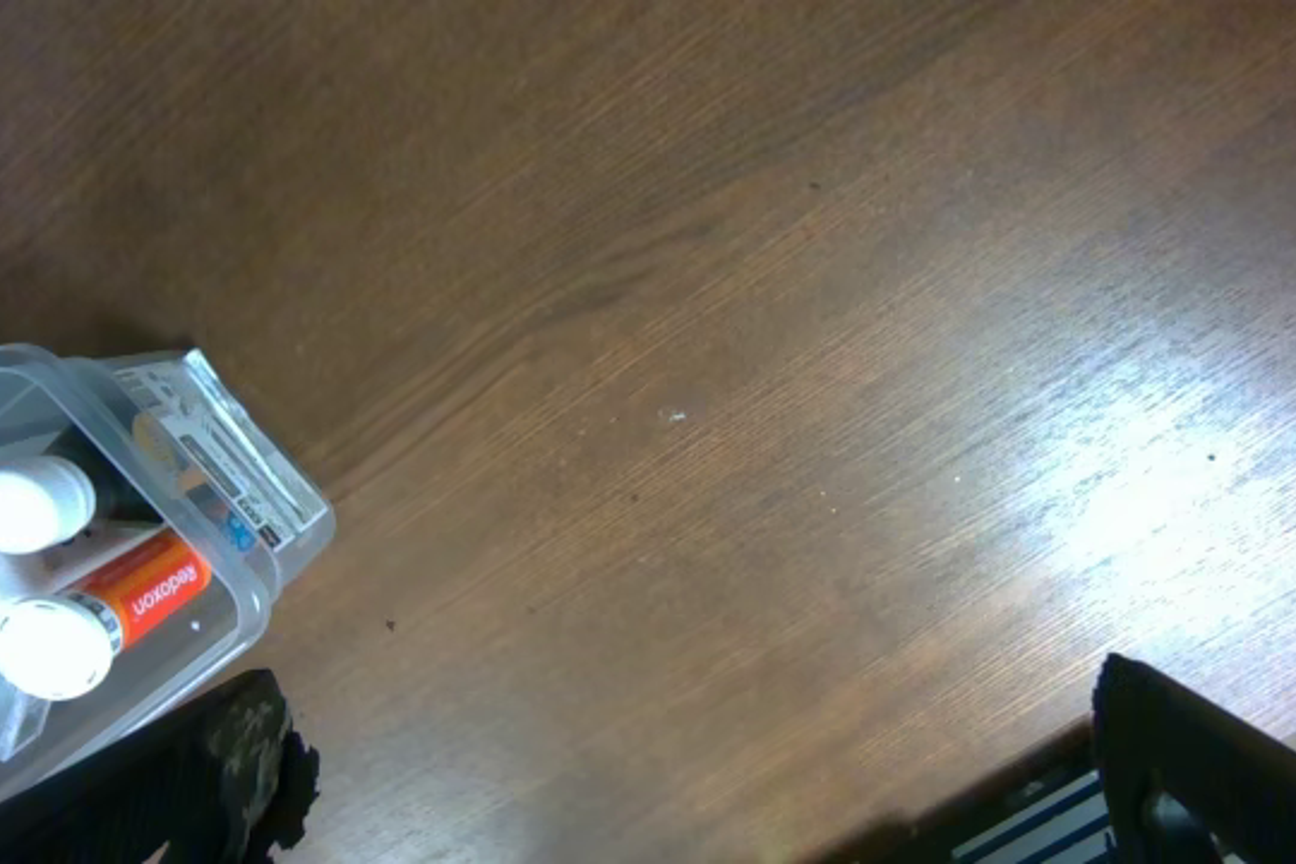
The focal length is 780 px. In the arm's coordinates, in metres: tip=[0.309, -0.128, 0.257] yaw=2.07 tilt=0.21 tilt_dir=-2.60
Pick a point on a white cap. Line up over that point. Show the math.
White cap: at (30, 502)
Where the gripper would land: (669, 379)
Gap right in the picture: about -0.208 m
Gap up in the picture: about -0.024 m
Picture right, in the arm's axes = (cos(yaw), sin(yaw)) = (cos(2.07), sin(2.07)) = (-0.479, 0.878)
Picture up, in the arm's axes = (-sin(yaw), cos(yaw)) = (-0.878, -0.479)
Move = gap right * picture right + gap up * picture up = -0.208 * (-0.479, 0.878) + (-0.024) * (-0.878, -0.479) = (0.121, -0.171) m
Target = tip + move = (0.309, -0.128) + (0.121, -0.171) = (0.430, -0.299) m
Length of the move = sqrt(0.121^2 + (-0.171)^2) = 0.209 m
Lined up already (within 0.02 m)? 0.209 >= 0.02, so no
